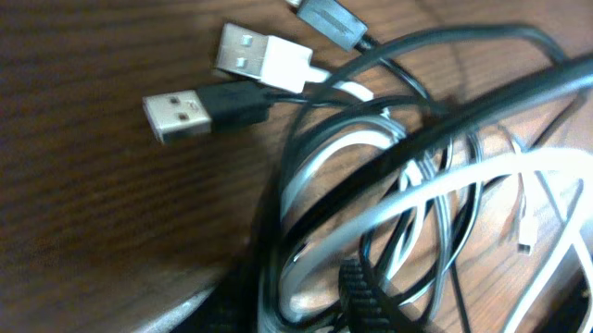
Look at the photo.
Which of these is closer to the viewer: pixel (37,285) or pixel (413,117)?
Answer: That's pixel (37,285).
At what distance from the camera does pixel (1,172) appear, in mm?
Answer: Maybe 64 mm.
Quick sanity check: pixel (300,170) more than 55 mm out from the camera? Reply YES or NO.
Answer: YES
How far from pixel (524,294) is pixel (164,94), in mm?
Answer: About 308 mm, straight-line.
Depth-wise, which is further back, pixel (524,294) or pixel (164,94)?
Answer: Looks like pixel (524,294).
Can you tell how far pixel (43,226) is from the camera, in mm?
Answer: Depth: 69 mm.
